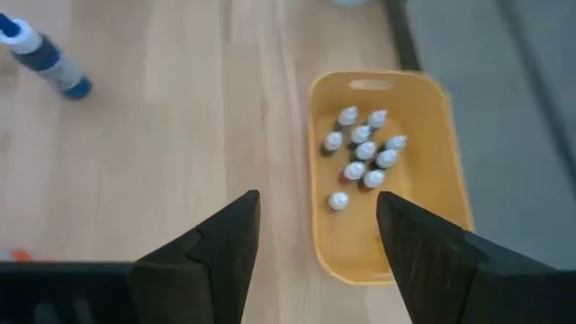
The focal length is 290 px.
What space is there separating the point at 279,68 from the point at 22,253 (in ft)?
1.117

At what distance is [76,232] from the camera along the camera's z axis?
29.8 centimetres

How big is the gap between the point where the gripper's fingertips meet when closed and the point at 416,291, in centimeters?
4.3

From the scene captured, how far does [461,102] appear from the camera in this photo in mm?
1364

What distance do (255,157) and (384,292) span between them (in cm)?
20.6

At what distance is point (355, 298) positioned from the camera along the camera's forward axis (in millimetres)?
308

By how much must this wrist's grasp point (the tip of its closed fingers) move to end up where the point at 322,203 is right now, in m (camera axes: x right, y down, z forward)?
(0.029, 0.032, 0.221)

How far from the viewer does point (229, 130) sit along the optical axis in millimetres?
346

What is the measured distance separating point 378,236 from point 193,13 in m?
0.366

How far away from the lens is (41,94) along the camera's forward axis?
335 millimetres

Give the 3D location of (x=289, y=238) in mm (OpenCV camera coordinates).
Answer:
(2, 86, 319)

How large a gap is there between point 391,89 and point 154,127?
0.891 feet

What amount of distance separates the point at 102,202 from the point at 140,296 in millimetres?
321

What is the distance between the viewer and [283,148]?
34.7 centimetres

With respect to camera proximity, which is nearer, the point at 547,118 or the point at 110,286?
the point at 110,286

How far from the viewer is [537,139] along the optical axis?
1.351m

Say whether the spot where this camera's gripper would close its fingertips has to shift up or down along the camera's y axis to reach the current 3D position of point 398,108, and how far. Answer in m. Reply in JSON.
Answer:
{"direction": "up", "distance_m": 0.077}

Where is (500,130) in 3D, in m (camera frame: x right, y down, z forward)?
(0.992, -0.134, 1.345)

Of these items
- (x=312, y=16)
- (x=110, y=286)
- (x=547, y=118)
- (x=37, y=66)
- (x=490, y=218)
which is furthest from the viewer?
(x=547, y=118)

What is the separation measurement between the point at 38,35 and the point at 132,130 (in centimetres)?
11.8

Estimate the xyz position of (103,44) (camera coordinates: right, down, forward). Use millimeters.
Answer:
(-230, -143, 362)

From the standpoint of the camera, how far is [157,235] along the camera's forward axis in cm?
30.6

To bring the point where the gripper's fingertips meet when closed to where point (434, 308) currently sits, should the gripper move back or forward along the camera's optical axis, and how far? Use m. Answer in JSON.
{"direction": "back", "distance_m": 0.039}

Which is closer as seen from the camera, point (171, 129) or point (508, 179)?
point (171, 129)

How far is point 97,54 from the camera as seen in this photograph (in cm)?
35.7

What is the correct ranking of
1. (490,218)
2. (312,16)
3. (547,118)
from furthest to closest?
(547,118) → (490,218) → (312,16)

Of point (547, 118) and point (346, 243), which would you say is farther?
point (547, 118)
